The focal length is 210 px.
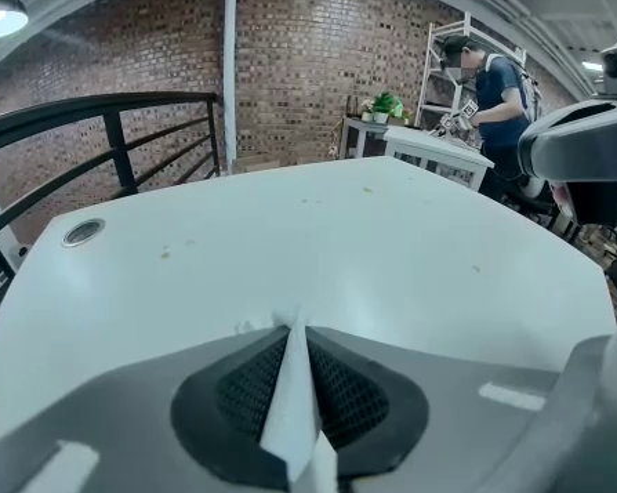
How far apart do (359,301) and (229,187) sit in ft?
0.872

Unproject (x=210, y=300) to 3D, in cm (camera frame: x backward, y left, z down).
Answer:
(-14.7, 7.3, 4.2)

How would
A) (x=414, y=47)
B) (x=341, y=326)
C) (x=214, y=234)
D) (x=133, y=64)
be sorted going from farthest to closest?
1. (x=414, y=47)
2. (x=133, y=64)
3. (x=214, y=234)
4. (x=341, y=326)

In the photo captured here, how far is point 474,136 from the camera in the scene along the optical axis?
7.088ft

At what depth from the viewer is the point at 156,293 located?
5.61 inches

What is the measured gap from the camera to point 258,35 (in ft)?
4.474

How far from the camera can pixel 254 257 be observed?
189mm

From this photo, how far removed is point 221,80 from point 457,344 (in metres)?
2.445

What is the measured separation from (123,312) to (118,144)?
0.895 metres

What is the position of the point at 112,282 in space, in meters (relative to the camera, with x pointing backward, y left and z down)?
(-0.140, 0.173, 0.037)

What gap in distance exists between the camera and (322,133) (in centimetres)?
209.3

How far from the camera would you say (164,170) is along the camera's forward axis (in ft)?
6.668

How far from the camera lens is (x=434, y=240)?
23.3 centimetres

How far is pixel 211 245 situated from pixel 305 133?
2.241 metres

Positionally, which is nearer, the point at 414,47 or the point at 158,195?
the point at 158,195

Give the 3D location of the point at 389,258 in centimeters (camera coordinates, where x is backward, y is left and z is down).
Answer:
(-20.2, -8.1, 1.3)

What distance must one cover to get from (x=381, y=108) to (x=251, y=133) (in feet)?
4.361

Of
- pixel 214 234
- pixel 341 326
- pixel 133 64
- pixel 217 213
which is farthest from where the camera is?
pixel 133 64

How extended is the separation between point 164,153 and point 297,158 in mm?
1554

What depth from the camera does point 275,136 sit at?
6.694 ft

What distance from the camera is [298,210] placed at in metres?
0.267

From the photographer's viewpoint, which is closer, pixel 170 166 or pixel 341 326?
pixel 341 326
